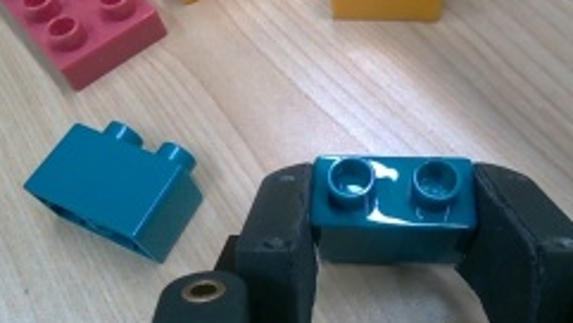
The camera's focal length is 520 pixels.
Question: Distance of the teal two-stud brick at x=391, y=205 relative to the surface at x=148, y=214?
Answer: around 5.3 centimeters

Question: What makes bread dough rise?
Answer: Yeast

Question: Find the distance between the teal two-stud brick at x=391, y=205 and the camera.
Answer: around 8.7 centimeters

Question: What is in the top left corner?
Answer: It is a pinkish-red toy brick with round studs.

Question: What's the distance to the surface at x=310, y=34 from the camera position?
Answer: around 15.3 centimeters

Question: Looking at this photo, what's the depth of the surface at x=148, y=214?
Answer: around 11.3 centimeters

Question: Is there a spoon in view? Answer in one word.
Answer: No

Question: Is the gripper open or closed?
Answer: Closed on a teal brick

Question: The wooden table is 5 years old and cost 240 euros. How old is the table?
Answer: 5 years

